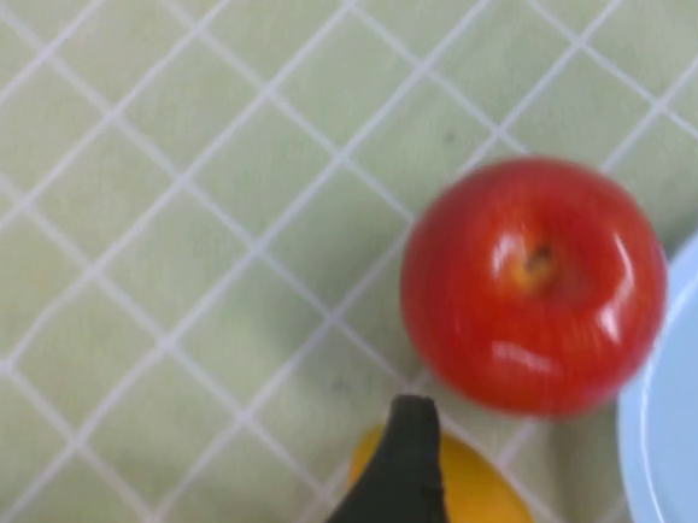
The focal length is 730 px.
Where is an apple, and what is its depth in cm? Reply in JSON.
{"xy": [534, 282], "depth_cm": 20.0}
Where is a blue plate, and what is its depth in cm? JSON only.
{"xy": [694, 412], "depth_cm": 25.1}
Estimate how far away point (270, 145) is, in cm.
28.3
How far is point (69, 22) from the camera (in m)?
0.299
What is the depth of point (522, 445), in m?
0.256
